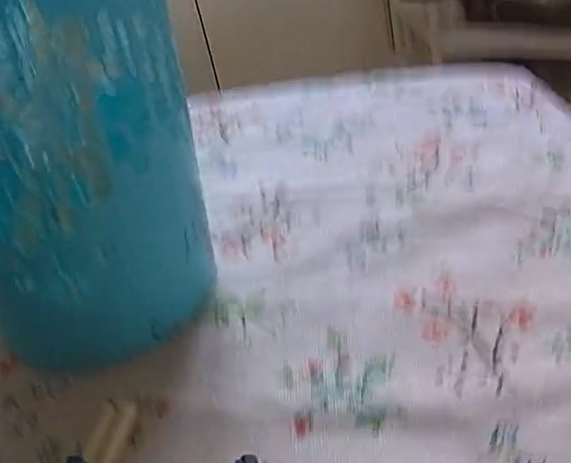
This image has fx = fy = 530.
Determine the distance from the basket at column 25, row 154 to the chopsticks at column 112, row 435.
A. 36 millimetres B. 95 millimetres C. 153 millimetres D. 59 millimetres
B
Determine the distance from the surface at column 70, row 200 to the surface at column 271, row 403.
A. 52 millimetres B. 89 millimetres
B
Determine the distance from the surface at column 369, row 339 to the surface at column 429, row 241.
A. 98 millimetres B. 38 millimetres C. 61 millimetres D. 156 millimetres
C
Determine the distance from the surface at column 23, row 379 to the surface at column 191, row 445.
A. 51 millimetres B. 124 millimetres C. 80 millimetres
C
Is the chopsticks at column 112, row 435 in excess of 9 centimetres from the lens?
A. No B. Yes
B
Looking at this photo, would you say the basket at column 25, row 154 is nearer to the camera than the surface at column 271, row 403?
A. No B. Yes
B
